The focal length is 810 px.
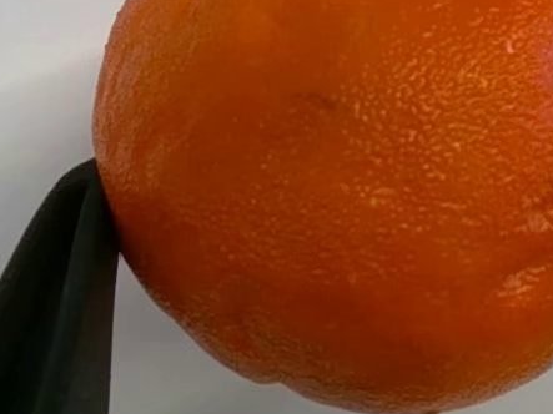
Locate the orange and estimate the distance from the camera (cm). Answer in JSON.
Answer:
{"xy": [377, 140], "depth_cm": 8.0}

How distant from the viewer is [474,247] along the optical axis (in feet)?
0.26

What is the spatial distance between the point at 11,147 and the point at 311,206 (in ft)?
0.37

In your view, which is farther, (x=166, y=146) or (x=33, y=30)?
(x=33, y=30)

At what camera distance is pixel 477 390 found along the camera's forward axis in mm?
92

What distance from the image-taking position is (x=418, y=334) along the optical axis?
8.3cm

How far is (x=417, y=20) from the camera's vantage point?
81 mm

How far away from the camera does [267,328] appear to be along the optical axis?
0.290ft

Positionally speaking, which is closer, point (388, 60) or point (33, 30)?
point (388, 60)

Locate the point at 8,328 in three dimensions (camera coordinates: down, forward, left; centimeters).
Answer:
(1.4, 9.2, 3.0)

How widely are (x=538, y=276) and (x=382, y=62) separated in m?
0.03

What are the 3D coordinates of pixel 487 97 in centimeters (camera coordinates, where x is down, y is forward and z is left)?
(-1.1, 7.9, -2.1)

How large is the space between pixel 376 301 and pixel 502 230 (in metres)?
0.01

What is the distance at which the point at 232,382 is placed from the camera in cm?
18.9

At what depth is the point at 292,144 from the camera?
0.08 metres

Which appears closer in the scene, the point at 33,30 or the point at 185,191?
the point at 185,191

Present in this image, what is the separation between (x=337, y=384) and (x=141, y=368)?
0.332 ft

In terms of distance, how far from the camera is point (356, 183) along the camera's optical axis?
0.08 m
